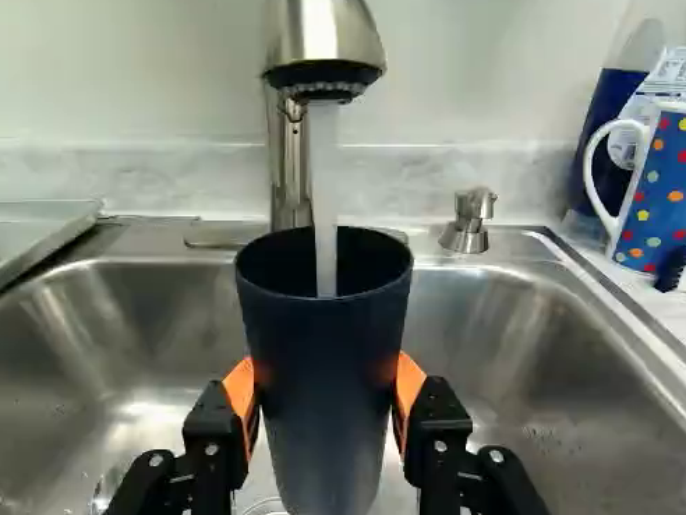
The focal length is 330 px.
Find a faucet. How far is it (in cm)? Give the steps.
Pixel: (466, 236)
Edges: (462, 251), (474, 187)
Size in the image = √((474 - 462)² + (251 - 187)²) = 65 px
True size ≈ 6.8 cm
Depth = focal length · true size / size in the image = 330 · 6.8 / 65 = 34.5 cm
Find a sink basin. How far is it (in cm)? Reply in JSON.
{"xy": [4, 433], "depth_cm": 30.5}
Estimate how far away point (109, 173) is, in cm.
43.9
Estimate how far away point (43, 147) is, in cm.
42.6
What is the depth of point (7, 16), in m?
0.36
